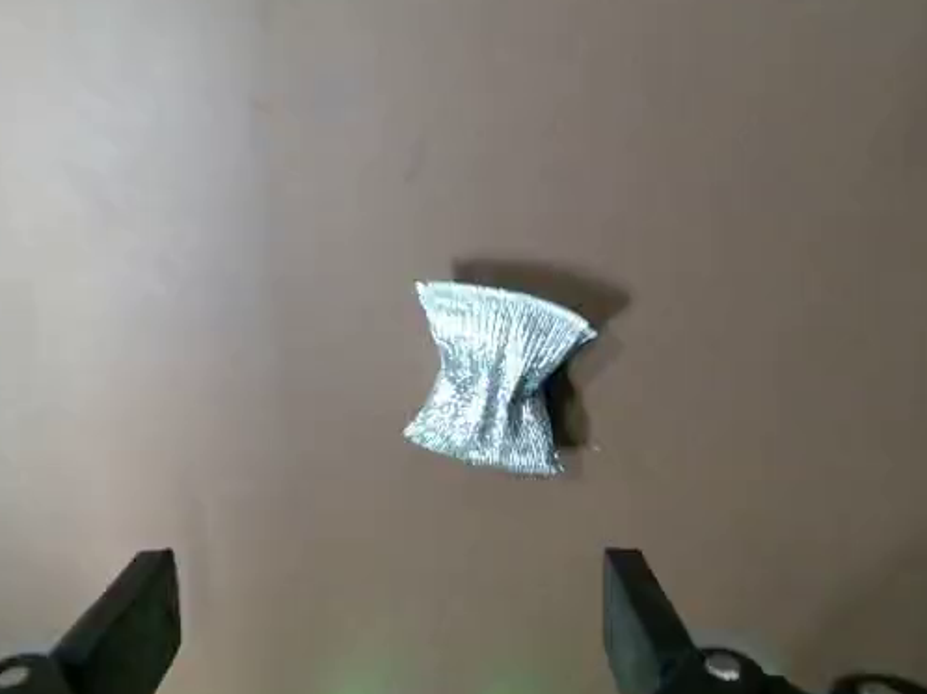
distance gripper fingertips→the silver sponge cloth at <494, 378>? 201 mm
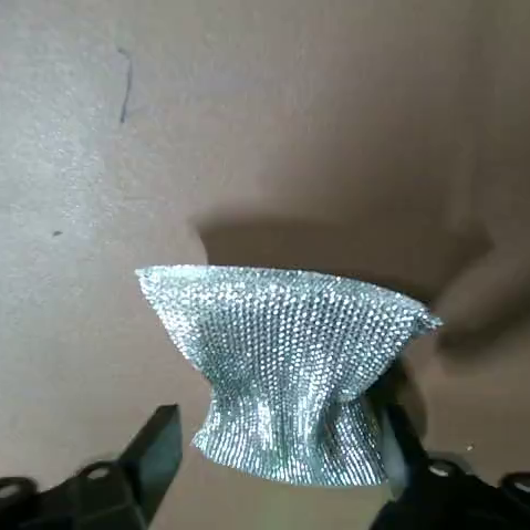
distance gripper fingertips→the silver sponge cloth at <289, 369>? 21 mm
